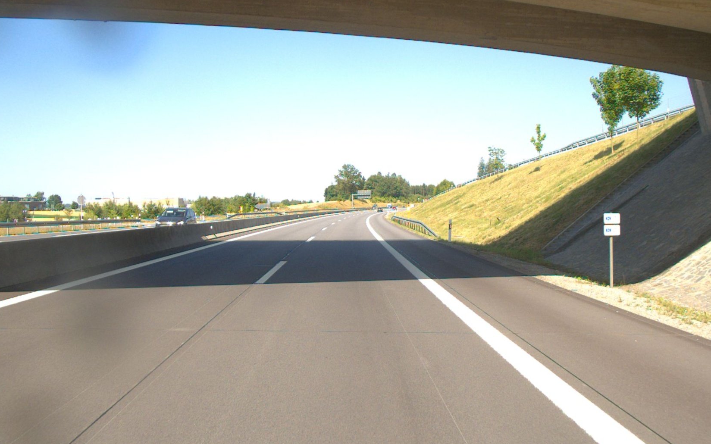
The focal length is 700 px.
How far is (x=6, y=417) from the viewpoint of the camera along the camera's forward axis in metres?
5.09

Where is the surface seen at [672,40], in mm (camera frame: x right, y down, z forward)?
(11805, -6459, 25821)

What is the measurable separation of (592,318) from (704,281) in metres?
7.90

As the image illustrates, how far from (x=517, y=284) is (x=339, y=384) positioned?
9.30 metres

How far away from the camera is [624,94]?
48.4m

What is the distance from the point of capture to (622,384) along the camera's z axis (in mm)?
6299

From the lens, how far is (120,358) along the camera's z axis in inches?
280

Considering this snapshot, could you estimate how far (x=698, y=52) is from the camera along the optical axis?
86.3 ft

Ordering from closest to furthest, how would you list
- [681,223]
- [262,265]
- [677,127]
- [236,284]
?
[236,284]
[262,265]
[681,223]
[677,127]

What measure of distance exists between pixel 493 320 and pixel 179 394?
17.0 feet

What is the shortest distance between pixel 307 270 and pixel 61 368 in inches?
427

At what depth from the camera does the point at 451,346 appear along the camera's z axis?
26.1ft

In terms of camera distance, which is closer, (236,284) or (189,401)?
(189,401)

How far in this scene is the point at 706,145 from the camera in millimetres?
27921

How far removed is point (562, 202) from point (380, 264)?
18739 mm

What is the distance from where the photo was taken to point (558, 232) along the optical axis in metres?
30.4

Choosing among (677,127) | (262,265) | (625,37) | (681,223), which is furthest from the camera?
(677,127)

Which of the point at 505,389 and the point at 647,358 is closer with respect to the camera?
the point at 505,389

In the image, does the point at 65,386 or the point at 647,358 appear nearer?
the point at 65,386

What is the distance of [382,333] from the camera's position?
8.78m

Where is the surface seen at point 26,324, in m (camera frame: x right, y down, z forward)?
(-4.30, 1.28, 9.12)

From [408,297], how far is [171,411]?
737 cm

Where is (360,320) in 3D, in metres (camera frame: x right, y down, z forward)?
(0.07, 1.31, 9.83)
